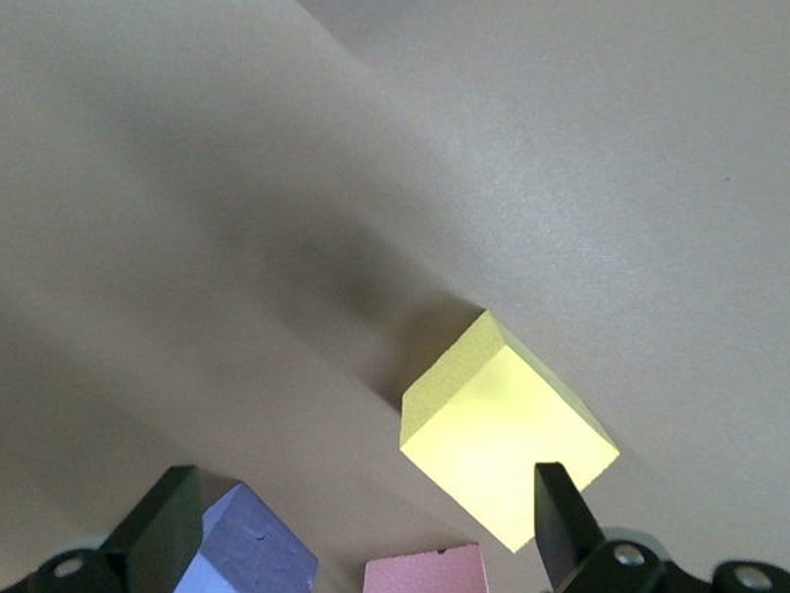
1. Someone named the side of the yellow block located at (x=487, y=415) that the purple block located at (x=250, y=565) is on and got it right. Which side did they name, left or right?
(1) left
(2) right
(1)
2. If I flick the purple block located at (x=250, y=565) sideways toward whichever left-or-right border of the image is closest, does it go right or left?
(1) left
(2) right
(1)
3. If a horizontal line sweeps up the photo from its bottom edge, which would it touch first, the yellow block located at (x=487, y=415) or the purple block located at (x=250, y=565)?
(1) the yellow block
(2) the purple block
(2)
